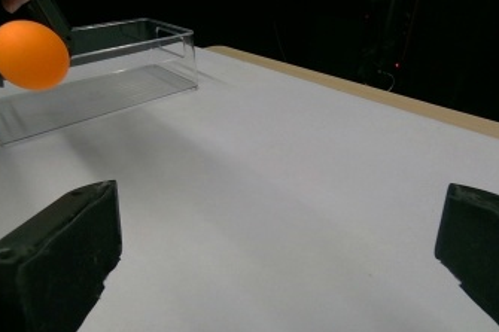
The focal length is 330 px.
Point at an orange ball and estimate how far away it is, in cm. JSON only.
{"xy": [29, 57], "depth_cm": 18.5}
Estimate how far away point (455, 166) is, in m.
0.294
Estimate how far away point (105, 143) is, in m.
0.349
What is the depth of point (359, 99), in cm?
42.4
